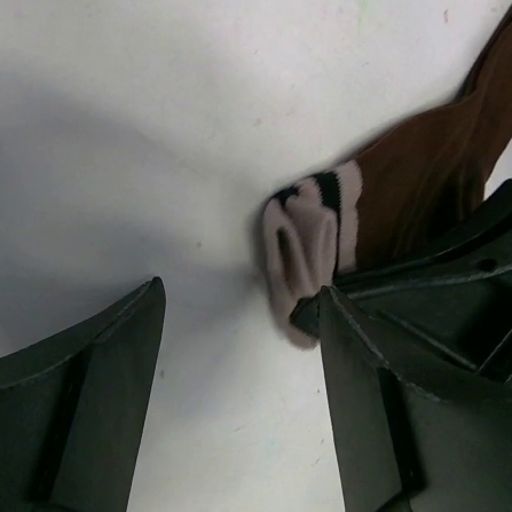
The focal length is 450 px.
1. How far away from the fingertips is the brown sock? Roughly is fine.
~7 cm
